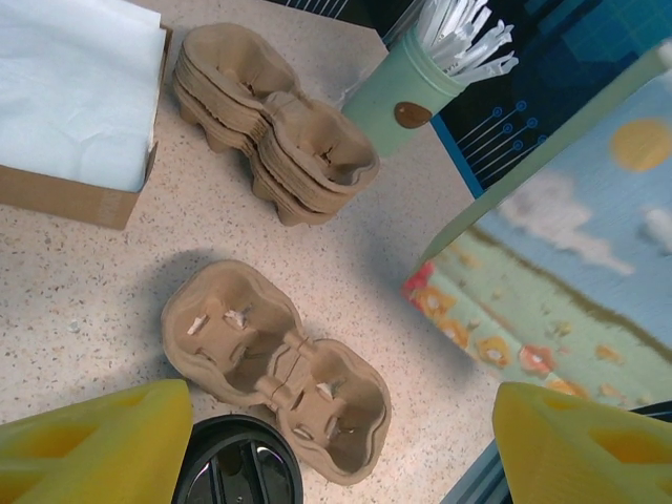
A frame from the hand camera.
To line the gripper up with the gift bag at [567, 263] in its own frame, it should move 17.2 centimetres to the right and 7.6 centimetres down.
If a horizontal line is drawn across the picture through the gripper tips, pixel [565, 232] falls above it.
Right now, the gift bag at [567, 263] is 28.1 centimetres from the gripper tips.
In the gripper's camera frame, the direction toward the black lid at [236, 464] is down.
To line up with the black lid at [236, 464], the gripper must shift left.
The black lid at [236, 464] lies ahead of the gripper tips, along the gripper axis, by 7.6 centimetres.
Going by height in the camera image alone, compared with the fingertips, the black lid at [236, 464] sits lower.
